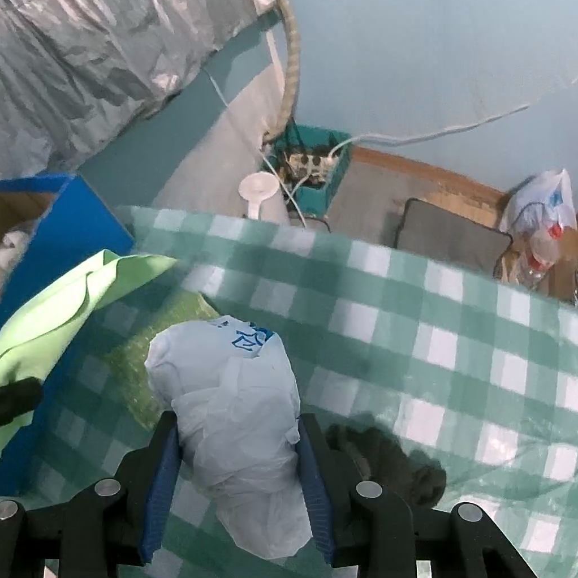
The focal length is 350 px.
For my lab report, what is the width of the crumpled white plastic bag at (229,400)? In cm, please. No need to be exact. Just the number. 4
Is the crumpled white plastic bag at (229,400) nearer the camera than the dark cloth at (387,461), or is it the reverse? crumpled white plastic bag
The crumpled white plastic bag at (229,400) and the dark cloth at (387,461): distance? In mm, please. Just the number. 140
